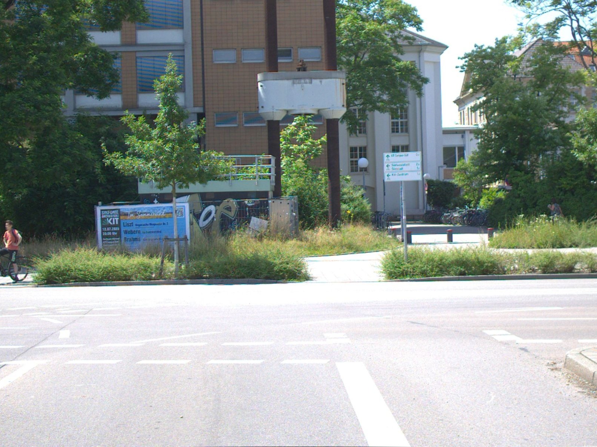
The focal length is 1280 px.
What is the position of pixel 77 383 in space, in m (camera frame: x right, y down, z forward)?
(-1.83, 1.32, 10.60)

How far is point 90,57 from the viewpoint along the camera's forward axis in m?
52.7

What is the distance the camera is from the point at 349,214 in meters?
52.0

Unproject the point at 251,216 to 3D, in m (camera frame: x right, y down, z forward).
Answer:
(-1.69, -0.23, 45.70)

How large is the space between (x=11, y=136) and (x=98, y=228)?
841 centimetres

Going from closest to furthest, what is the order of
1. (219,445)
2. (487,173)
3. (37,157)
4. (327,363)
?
(219,445), (327,363), (37,157), (487,173)

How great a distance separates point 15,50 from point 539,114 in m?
31.8

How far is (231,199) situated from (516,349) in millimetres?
33610

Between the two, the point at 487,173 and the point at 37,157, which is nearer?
the point at 37,157

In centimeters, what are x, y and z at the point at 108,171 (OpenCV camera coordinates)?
(-792, -214, 5322)

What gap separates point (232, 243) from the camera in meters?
43.3

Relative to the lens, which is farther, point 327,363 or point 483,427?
point 327,363

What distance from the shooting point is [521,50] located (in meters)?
64.6

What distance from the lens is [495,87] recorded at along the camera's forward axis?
239ft

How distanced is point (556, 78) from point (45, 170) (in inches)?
1416

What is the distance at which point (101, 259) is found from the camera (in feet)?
118

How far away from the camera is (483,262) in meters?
33.2

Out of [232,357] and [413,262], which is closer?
[232,357]

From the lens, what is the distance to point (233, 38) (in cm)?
7304

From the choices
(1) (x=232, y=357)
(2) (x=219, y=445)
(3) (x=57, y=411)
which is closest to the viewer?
(2) (x=219, y=445)

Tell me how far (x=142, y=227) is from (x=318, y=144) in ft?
63.2

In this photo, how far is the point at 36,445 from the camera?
8025 millimetres

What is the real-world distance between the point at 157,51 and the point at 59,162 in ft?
88.7
